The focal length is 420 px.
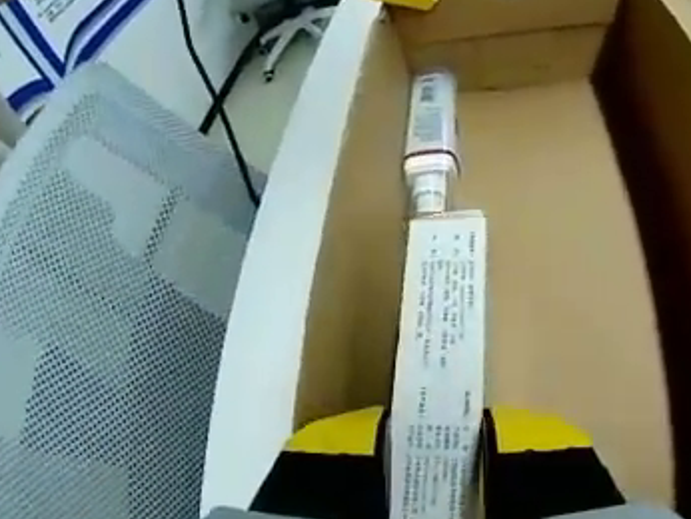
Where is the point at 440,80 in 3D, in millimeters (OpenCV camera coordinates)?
(57, -113, 243)

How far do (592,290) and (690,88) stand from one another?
0.107 meters

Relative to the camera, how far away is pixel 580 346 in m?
0.165

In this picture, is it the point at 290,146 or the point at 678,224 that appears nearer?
the point at 678,224

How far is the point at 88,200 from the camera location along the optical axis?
231 millimetres

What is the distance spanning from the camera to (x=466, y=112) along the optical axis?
259mm

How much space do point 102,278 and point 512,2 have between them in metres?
0.302

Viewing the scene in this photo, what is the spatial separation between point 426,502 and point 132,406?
0.216 metres

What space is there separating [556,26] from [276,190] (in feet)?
0.719

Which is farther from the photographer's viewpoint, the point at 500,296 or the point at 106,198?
the point at 106,198

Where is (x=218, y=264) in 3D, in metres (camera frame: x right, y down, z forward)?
(-0.093, 0.005, 0.296)

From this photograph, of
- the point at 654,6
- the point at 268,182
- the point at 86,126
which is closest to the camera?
the point at 654,6

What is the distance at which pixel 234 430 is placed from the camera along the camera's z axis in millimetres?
220

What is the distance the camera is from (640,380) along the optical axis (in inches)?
5.70

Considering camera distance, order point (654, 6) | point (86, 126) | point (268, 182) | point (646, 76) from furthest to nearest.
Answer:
point (268, 182), point (86, 126), point (646, 76), point (654, 6)

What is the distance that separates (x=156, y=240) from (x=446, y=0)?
238 mm

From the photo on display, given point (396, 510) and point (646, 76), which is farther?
point (646, 76)

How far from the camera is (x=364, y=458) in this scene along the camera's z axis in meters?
0.089

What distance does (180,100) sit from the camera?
1.745 meters

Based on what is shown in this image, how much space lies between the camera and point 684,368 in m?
0.136

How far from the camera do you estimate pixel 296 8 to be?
1966 mm

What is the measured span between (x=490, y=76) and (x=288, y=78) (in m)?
1.818

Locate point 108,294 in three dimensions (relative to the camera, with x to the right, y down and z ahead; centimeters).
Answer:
(-15.5, 2.5, 24.1)
